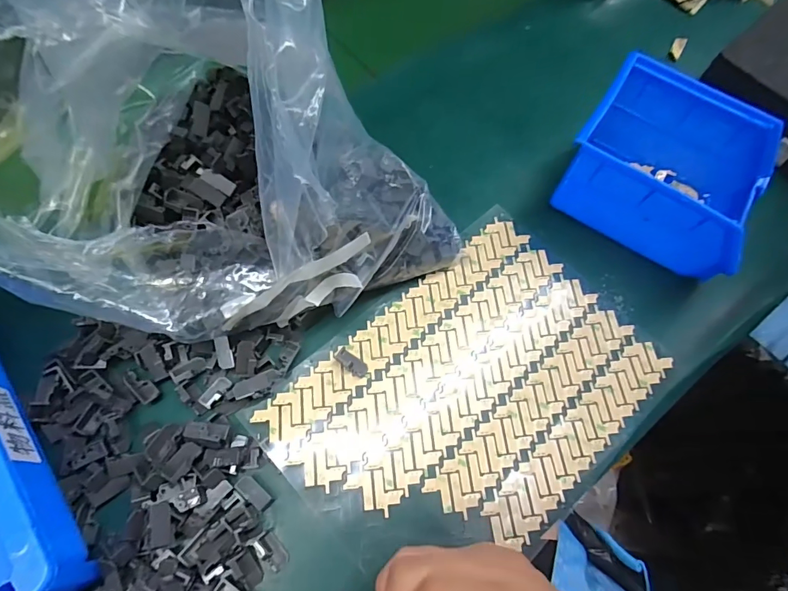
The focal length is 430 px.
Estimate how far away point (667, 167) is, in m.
0.282
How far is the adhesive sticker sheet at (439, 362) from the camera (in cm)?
28.4
